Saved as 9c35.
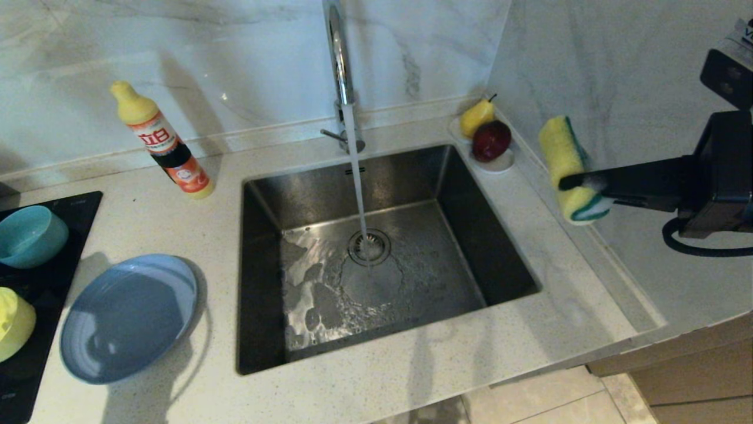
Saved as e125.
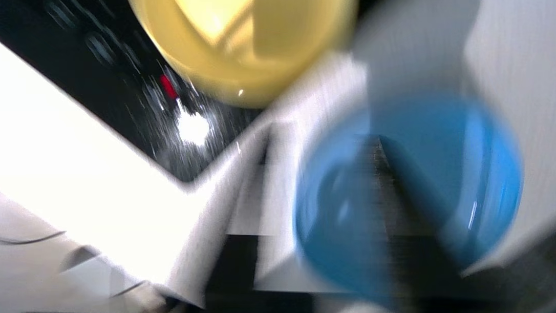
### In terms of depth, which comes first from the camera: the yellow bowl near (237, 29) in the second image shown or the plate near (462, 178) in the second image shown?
The yellow bowl

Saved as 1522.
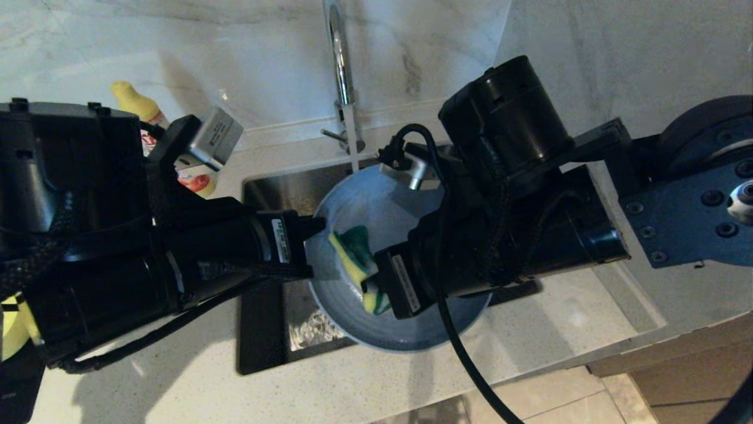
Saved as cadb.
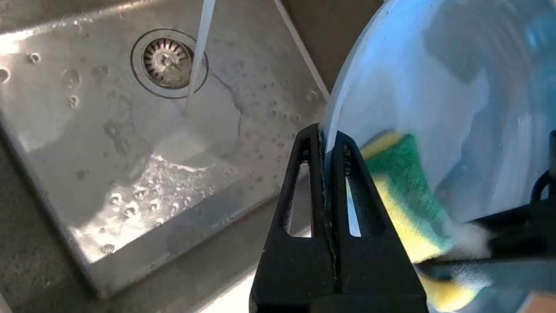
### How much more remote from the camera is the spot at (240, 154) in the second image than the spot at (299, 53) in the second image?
0.068 meters

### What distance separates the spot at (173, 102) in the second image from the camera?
0.250 meters

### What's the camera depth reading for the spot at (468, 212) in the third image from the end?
0.307 meters

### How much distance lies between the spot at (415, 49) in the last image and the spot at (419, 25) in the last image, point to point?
0.012 meters

